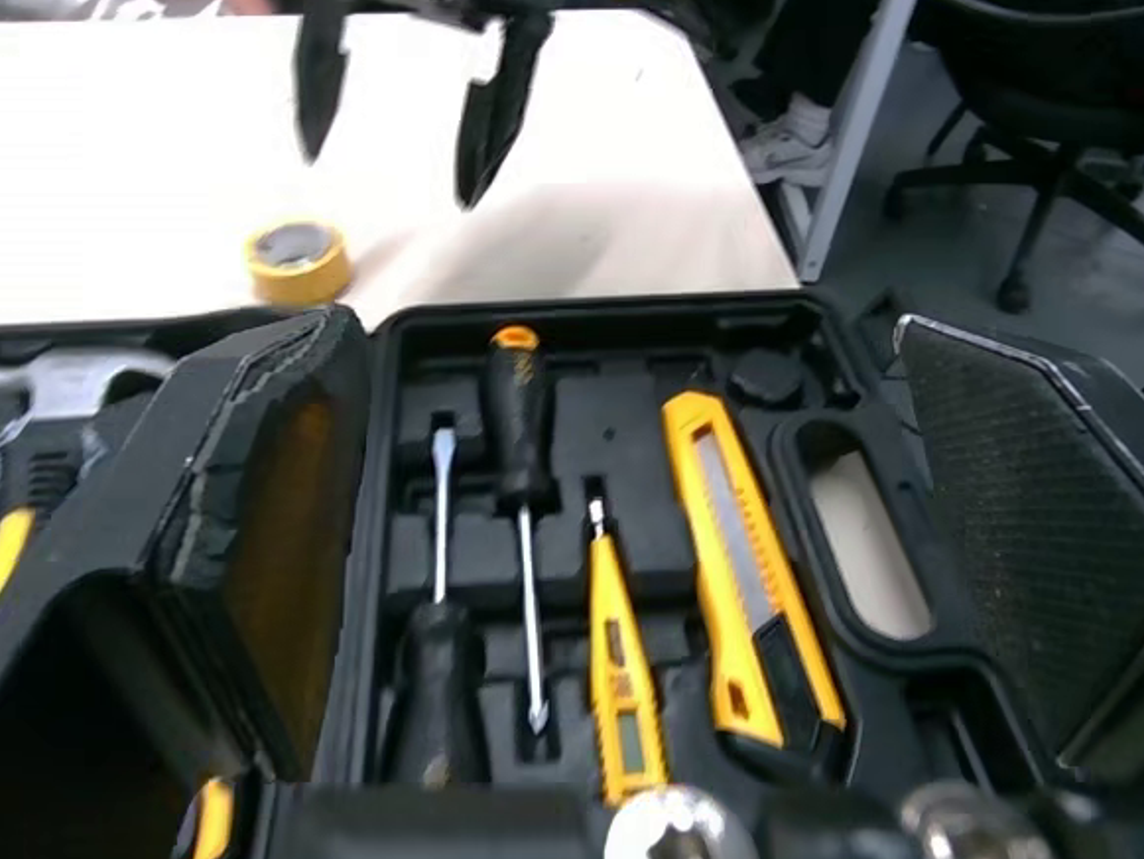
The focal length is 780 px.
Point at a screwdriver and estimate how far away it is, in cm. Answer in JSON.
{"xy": [514, 389], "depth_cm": 28.0}
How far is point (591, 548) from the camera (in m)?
0.25
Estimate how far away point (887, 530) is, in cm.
26.0
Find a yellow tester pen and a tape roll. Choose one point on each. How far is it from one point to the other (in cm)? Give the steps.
Yellow tester pen: pixel (623, 698), depth ≈ 21.3 cm
Tape roll: pixel (300, 266), depth ≈ 33.9 cm
Gap in the image plane ≈ 19.6 cm
Depth gap = 33.9 - 21.3 = 12.6 cm
Straight-line distance = √(gap in the image plane² + depth gap²) = √(19.6² + 12.6²) = 23.3 cm
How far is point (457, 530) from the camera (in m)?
0.25
